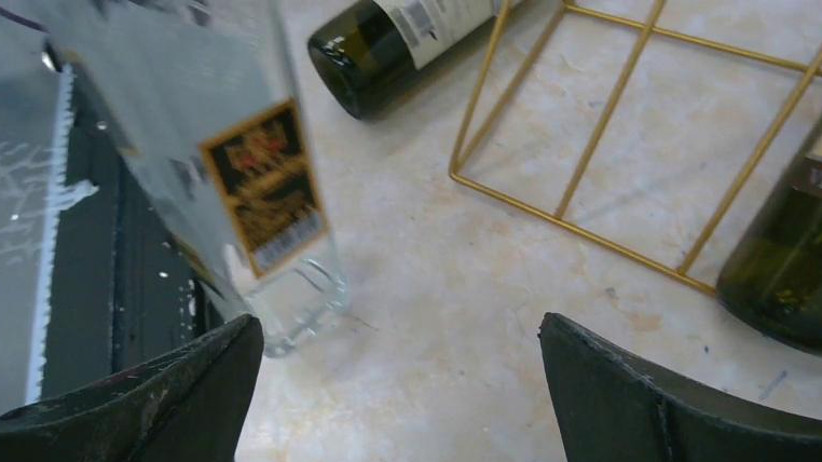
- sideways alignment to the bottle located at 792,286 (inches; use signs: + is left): -7.7
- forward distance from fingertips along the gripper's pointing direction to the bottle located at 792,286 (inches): 2.3
